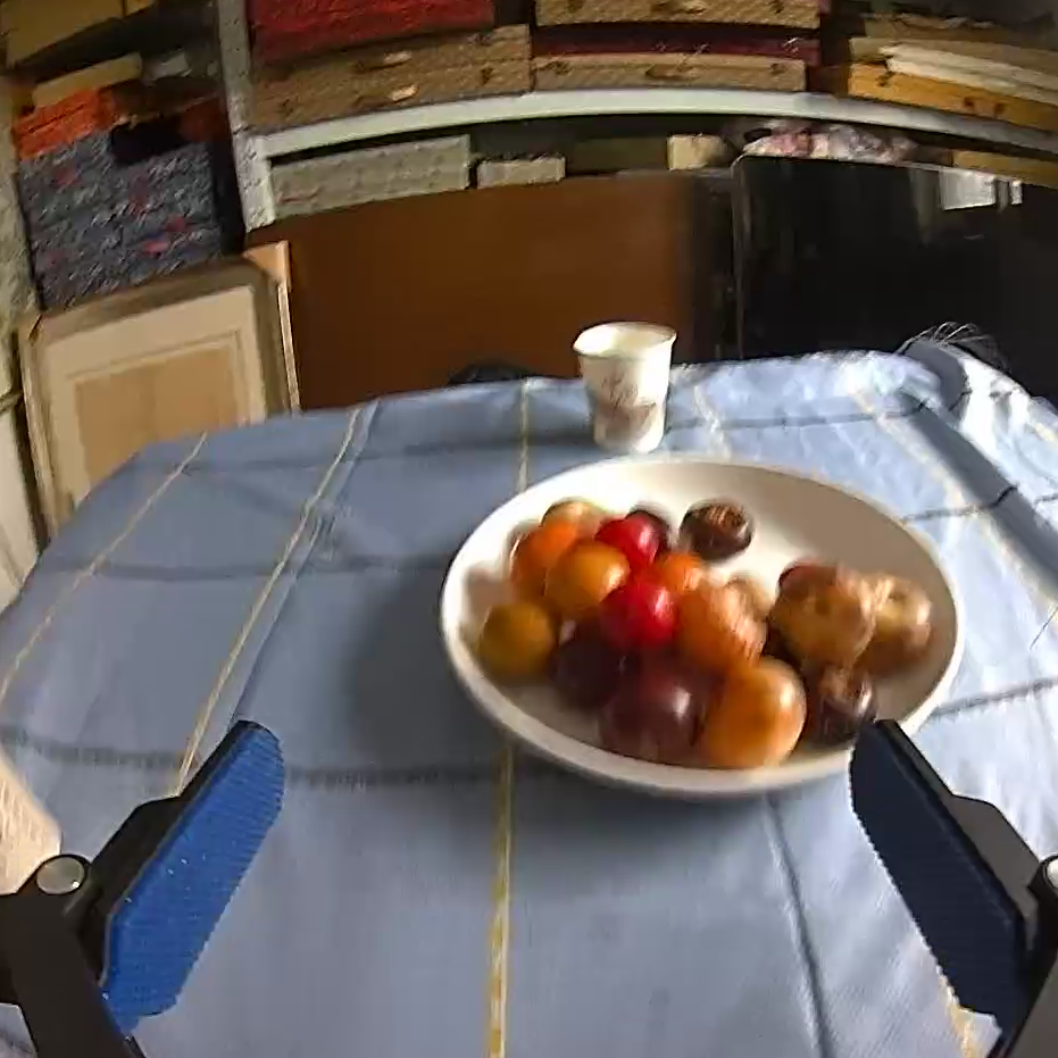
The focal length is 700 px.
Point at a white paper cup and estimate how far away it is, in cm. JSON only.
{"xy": [627, 386], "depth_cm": 50.6}
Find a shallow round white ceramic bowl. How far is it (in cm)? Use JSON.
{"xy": [841, 524], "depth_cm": 39.4}
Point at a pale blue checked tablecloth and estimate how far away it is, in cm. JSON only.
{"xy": [372, 924], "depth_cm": 22.7}
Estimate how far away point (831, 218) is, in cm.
115.0
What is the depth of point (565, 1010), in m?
0.196
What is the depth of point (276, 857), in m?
0.251
